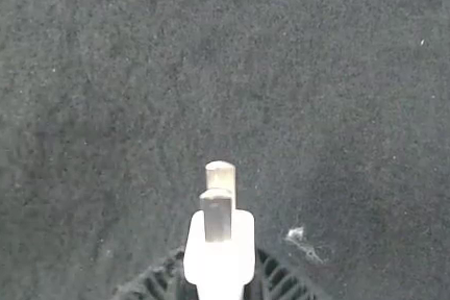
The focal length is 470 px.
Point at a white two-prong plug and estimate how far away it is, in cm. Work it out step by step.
Position in the image: (219, 259)
Edge pixels: (185, 257), (253, 270)
Size in pixels = sqrt((253 - 185)^2 + (270 - 257)^2) = 69 px
True size ≈ 1.7 cm
Distance from the camera = focal length * true size / size in pixels = 470 * 1.7 / 69 = 11.6 cm
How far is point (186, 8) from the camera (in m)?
0.181
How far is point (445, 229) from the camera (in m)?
0.179
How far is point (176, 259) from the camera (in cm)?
11.8
